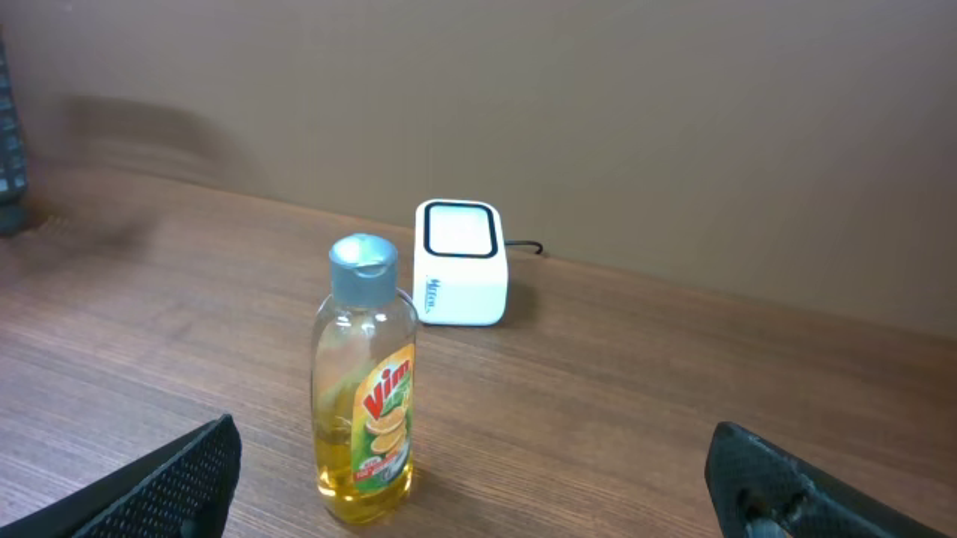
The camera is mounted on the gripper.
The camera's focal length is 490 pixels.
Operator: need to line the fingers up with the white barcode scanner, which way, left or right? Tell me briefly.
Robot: The white barcode scanner lies to the gripper's left.
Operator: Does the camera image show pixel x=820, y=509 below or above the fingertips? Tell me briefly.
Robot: Pixel x=820, y=509 appears below the fingertips in the camera image.
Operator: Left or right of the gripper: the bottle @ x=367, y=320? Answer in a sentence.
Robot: With the gripper as reference, the bottle sits to the left.
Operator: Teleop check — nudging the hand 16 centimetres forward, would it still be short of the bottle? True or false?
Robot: False
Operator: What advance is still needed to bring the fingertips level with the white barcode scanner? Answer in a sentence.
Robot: Ignoring sideways offset, the white barcode scanner is ahead of the fingertips along the gripper's axis by 33.4 centimetres.
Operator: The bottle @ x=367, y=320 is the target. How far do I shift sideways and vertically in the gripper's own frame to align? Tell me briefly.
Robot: Go 5.1 centimetres to the left and 4.7 centimetres down.
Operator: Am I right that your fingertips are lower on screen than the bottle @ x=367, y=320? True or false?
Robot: True.
